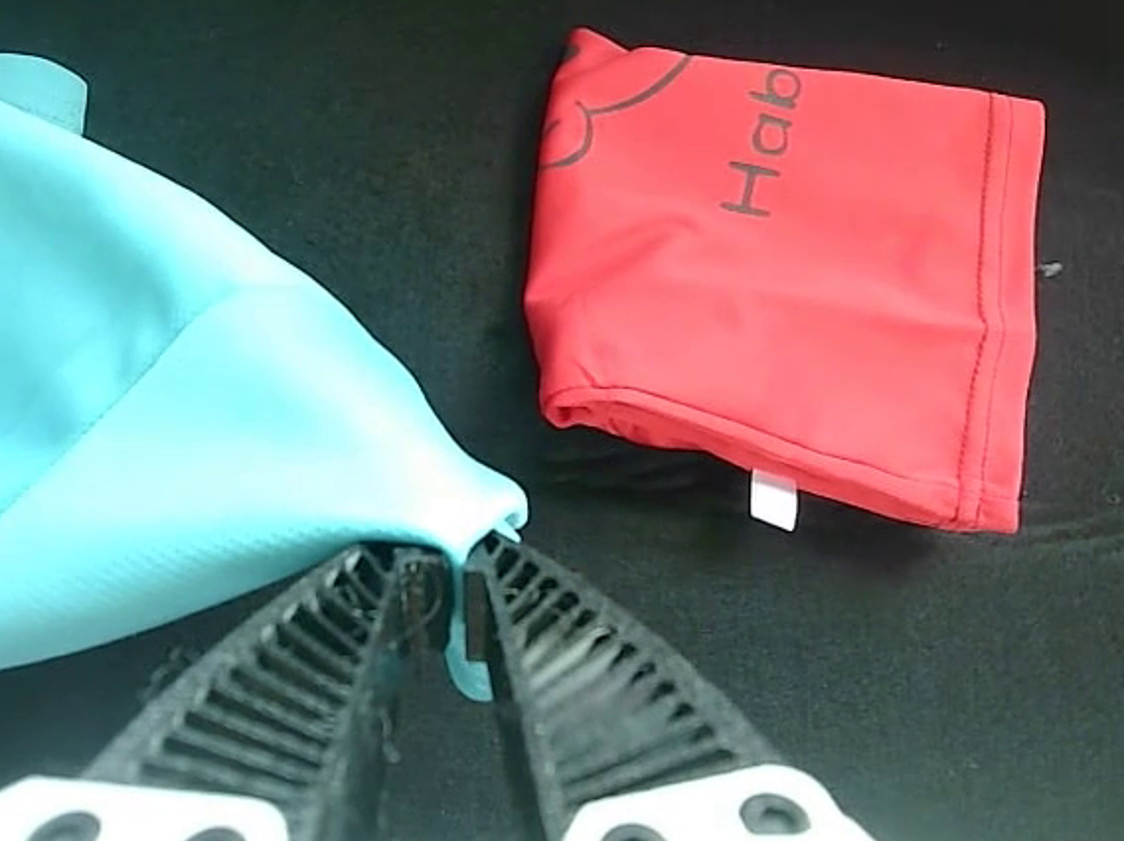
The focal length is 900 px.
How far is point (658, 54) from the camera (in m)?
0.285
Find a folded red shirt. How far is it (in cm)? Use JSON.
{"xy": [789, 285], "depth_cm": 26.5}
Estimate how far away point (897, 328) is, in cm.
26.6
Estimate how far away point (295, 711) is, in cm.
9.2
